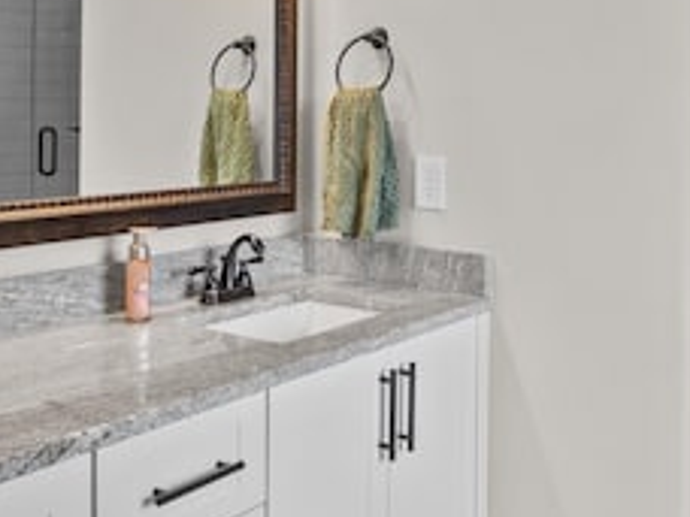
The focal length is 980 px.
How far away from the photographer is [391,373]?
2031 mm

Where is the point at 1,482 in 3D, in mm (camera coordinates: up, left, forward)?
(-275, 433, 1284)

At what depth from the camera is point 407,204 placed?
2437mm

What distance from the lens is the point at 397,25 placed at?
2.39 m

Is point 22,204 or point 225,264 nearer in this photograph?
point 22,204

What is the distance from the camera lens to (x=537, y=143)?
2211mm

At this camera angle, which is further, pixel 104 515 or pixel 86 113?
pixel 86 113

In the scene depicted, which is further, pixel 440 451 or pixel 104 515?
pixel 440 451

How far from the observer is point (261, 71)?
246 cm

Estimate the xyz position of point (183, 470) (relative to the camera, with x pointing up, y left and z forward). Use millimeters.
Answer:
(-315, 248, 1558)

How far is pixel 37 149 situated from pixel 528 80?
42.3 inches

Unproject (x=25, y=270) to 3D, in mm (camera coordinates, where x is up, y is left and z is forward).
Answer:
(-19, 629, 1948)

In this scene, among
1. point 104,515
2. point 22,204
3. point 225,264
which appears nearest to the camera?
point 104,515

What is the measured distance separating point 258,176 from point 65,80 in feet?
2.06

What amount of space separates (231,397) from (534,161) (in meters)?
0.96

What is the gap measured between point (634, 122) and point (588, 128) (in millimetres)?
104

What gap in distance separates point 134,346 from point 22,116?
51 centimetres

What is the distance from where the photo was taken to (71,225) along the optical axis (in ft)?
6.63

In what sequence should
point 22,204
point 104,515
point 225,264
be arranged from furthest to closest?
point 225,264, point 22,204, point 104,515

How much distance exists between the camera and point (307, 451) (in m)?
1.83

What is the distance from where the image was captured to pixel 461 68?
2299mm

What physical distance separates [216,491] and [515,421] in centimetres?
94

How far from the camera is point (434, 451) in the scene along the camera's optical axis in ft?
7.22
